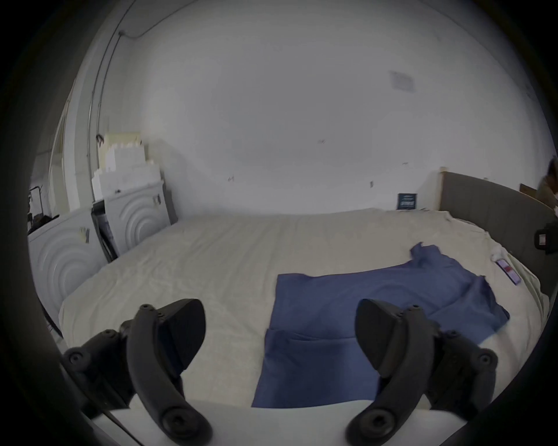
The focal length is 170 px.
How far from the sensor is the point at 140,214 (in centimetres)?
88.4

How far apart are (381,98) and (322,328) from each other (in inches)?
50.95

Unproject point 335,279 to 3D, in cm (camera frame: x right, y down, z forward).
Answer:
(15.6, 15.7, 42.8)

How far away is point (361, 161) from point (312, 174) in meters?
0.344

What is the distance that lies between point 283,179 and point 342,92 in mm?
736

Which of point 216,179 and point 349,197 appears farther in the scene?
point 216,179

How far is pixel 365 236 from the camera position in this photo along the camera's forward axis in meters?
0.656

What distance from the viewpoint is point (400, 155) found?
0.865 m

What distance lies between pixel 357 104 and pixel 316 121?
310 mm

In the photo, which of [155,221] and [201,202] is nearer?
[155,221]

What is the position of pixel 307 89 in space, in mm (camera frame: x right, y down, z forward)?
(180, -869, 827)

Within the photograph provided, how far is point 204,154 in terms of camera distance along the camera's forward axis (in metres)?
1.093

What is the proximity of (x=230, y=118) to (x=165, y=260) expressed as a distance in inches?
38.90

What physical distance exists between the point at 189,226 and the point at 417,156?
1657 millimetres

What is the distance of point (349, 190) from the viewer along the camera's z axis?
1022 mm

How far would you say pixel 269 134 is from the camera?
98.0 cm

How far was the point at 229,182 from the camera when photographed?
1142mm

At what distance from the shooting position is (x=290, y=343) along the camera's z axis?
0.870 ft

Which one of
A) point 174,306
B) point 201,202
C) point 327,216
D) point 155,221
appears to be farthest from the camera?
point 201,202

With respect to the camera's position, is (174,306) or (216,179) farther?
(216,179)

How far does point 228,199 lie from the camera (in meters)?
1.188

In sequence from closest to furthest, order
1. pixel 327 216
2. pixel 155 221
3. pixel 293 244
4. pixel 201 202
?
pixel 293 244
pixel 327 216
pixel 155 221
pixel 201 202

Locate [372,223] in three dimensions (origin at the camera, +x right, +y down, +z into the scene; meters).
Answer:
(0.487, -0.001, 0.777)
